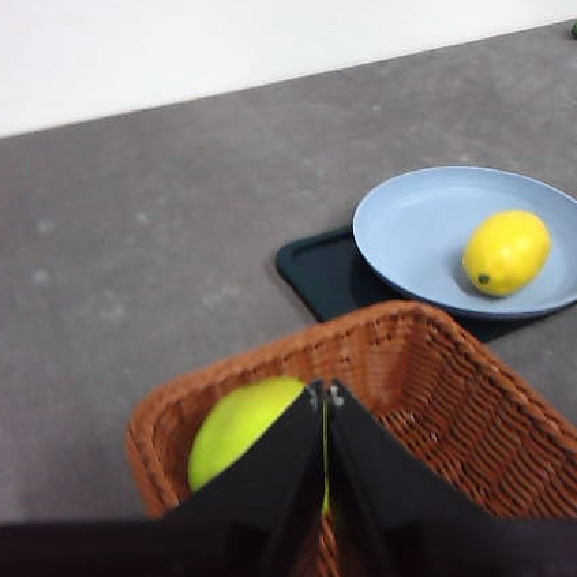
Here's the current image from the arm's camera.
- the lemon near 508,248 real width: 74 mm
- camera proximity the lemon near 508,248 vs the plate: the lemon
